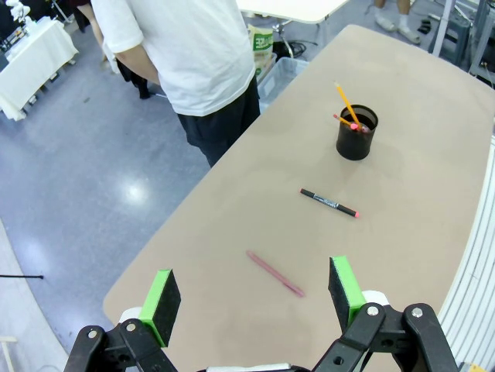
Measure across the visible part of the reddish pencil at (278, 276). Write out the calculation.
Real size: about 14.3 cm
Endpoints: (246, 251), (303, 296)
Apparent size = sqrt((303 - 246)^2 + (296 - 251)^2) = 73 px
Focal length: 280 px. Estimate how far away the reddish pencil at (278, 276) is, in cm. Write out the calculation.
Distance from the camera = focal length * real size / apparent size = 280 * 14.3 / 73 = 54.8 cm
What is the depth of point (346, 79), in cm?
73.9
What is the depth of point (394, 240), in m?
0.51
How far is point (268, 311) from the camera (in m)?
0.50
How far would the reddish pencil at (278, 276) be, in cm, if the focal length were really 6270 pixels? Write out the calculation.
Distance from the camera = focal length * real size / apparent size = 6270 * 14.3 / 73 = 1228.2 cm
